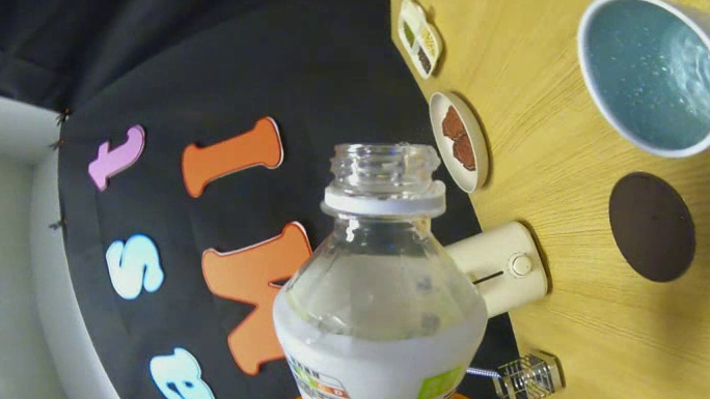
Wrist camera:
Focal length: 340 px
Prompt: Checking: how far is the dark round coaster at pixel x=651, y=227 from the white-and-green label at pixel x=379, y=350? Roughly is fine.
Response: The vector from the dark round coaster at pixel x=651, y=227 to the white-and-green label at pixel x=379, y=350 has a length of 0.25 m.

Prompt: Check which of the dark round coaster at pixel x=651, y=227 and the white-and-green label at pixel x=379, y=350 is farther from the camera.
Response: Depth comparison of the dark round coaster at pixel x=651, y=227 and the white-and-green label at pixel x=379, y=350: the farther is the dark round coaster.

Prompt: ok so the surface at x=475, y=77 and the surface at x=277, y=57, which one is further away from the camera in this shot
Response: As for the surface at x=475, y=77 and the surface at x=277, y=57, the farther away is the surface at x=277, y=57.

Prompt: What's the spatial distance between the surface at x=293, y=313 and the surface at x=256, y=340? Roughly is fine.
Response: The estimated distance from the surface at x=256, y=340 to the surface at x=293, y=313 is 0.74 m.

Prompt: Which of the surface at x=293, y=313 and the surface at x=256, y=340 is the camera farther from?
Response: Of the surface at x=293, y=313 and the surface at x=256, y=340, the one with the larger depth is the surface at x=256, y=340.

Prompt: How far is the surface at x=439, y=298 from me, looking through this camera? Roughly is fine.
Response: The surface at x=439, y=298 sits 0.08 m from the camera.

